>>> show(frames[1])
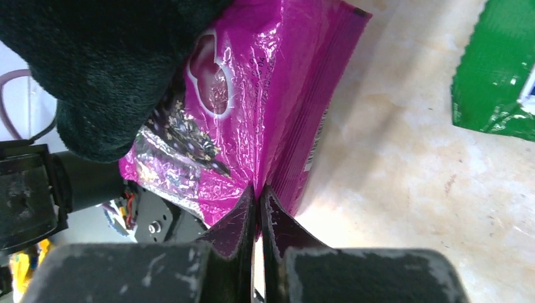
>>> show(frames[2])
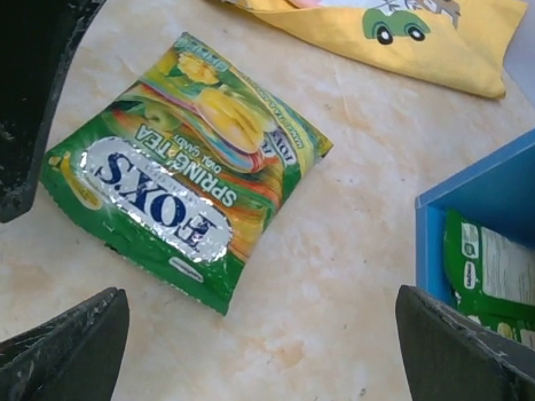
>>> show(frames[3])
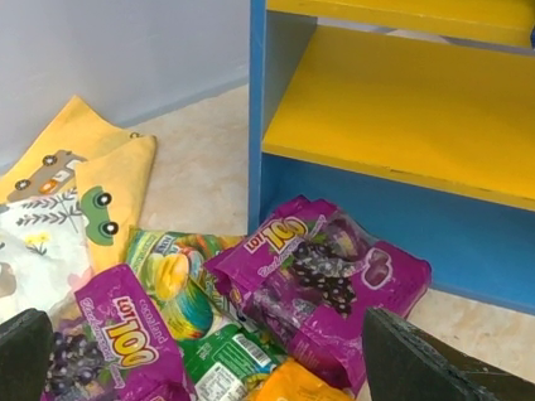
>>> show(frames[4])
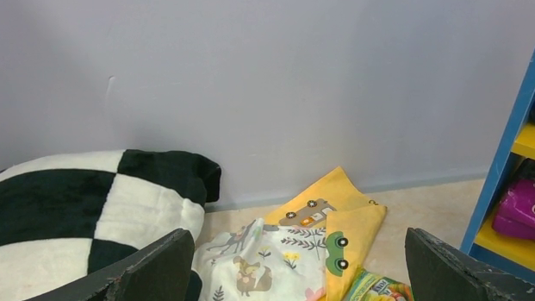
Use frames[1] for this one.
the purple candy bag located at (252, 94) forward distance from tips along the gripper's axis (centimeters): 1.1
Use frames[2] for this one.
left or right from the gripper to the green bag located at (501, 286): right
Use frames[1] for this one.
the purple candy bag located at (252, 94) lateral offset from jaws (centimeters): 0.2 left
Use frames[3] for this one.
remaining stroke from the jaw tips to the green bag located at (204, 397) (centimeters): 11.7
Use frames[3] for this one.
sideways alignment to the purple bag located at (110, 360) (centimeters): 7.6 left
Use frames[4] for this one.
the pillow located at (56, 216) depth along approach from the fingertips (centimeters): 15.6
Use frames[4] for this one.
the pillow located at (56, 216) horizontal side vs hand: left
